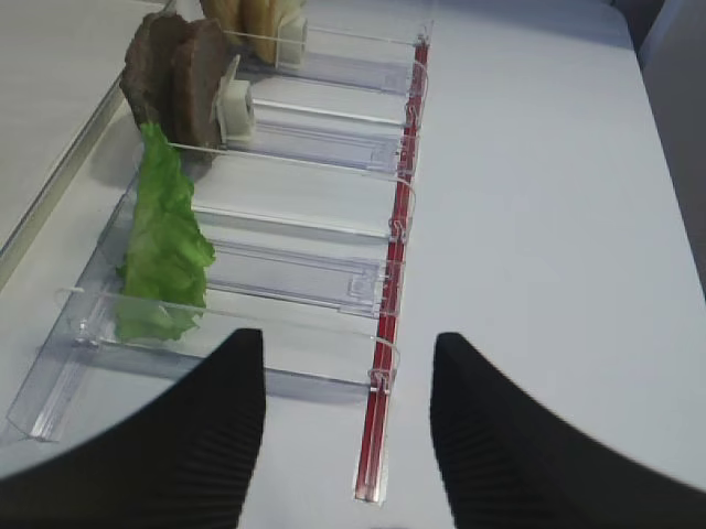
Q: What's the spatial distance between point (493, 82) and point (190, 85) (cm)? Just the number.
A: 27.2
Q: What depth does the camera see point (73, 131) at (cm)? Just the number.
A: 40.0
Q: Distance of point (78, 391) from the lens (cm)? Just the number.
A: 28.9
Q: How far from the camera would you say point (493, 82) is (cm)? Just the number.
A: 47.5
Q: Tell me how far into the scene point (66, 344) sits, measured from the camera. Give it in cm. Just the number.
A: 30.4
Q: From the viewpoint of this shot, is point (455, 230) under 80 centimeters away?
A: Yep.
